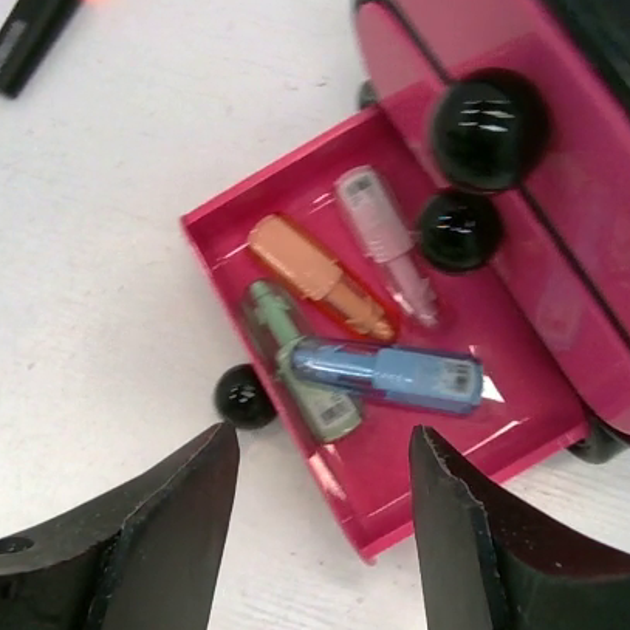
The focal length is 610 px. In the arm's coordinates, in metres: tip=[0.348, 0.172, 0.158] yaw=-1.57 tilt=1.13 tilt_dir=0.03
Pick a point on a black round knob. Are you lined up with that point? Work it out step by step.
Black round knob: pixel (486, 129)
Where the gripper would land, going straight down: (352, 477)
Gap right in the picture ≈ 0.040 m
Gap up in the picture ≈ 0.071 m
Picture right, in the arm's axes = (cos(yaw), sin(yaw)) = (cos(-1.57), sin(-1.57)) = (0.001, -1.000)
Picture up, in the arm's axes = (-sin(yaw), cos(yaw)) = (1.000, 0.001)
Move = gap right * picture right + gap up * picture up = 0.040 * (0.001, -1.000) + 0.071 * (1.000, 0.001) = (0.071, -0.040) m
Goal = tip + move = (0.348, 0.172) + (0.071, -0.040) = (0.419, 0.132) m
Length of the move = sqrt(0.071^2 + (-0.040)^2) = 0.081 m
Lined up (within 0.02 m)? 0.081 >= 0.02, so no
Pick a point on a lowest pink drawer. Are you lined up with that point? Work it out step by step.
Lowest pink drawer: pixel (301, 186)
Where the gripper would land, going straight down: (352, 477)
Gap right in the picture ≈ -0.024 m
Gap up in the picture ≈ 0.137 m
Picture right, in the arm's axes = (cos(yaw), sin(yaw)) = (cos(-1.57), sin(-1.57)) = (0.001, -1.000)
Picture up, in the arm's axes = (-sin(yaw), cos(yaw)) = (1.000, 0.001)
Move = gap right * picture right + gap up * picture up = -0.024 * (0.001, -1.000) + 0.137 * (1.000, 0.001) = (0.137, 0.024) m
Goal = tip + move = (0.348, 0.172) + (0.137, 0.024) = (0.485, 0.196) m
Length of the move = sqrt(0.137^2 + 0.024^2) = 0.139 m
Lined up (within 0.02 m)? 0.139 >= 0.02, so no
